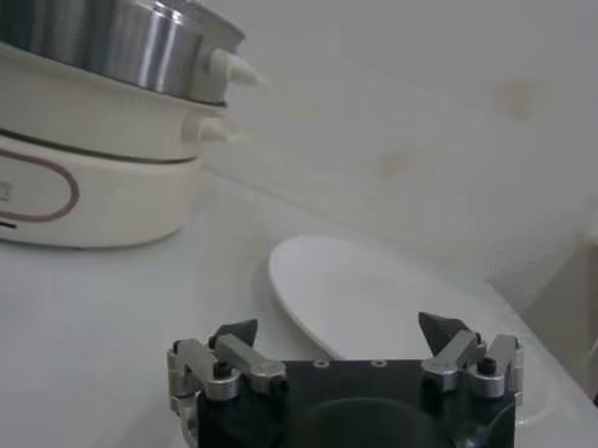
viewer distance to the steamer at (77,123): 31.0cm
the plate at (380,292) distance from lens: 48.9cm
the spot at pixel (460,76) distance to camera: 66.9cm
camera range to the spot at pixel (342,72): 68.4cm
the spot at pixel (518,26) behind the spot at pixel (389,297) (depth): 15.7cm
which nearer the spot at pixel (233,262) vs the spot at pixel (591,278): the spot at pixel (233,262)
depth at the spot at pixel (470,79): 66.9cm
3D distance between the steamer at (77,123) and the plate at (380,292): 35.9cm
